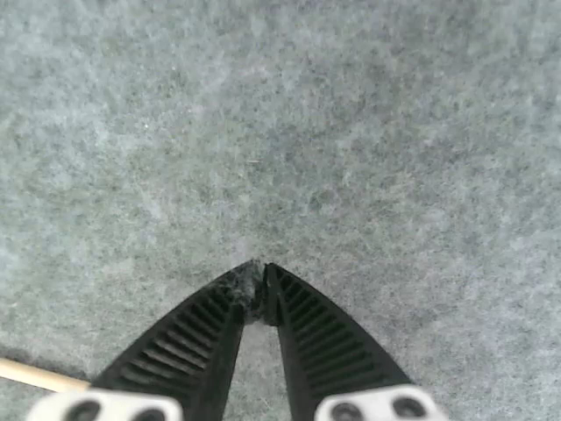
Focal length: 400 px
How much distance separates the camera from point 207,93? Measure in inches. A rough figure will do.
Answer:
5 inches
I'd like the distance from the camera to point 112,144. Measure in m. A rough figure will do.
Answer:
0.13 meters
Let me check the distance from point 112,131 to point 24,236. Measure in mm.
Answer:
49 millimeters
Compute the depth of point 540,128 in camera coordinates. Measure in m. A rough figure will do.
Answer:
0.13 meters
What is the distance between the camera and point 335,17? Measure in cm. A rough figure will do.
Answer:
13 centimeters
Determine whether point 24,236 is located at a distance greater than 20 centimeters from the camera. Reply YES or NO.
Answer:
NO
